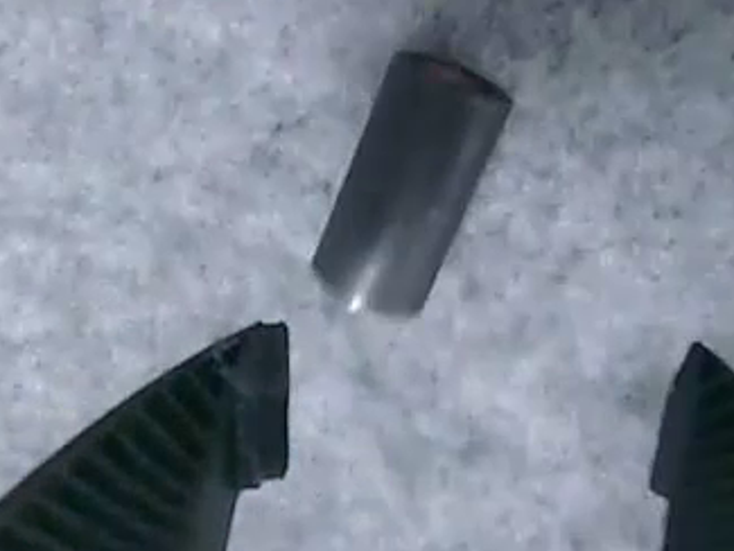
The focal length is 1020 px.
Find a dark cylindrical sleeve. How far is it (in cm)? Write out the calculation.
Location: (439, 114)
Endpoints: (355, 308), (459, 65)
Span in the image = sqrt((459 - 355)^2 + (308 - 65)^2) = 264 px
Real span: about 3.8 cm
Distance = focal length * real span / span in the image = 1020 * 3.8 / 264 = 14.7 cm
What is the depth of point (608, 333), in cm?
16.3
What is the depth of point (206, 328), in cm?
16.5
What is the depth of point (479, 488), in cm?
17.2
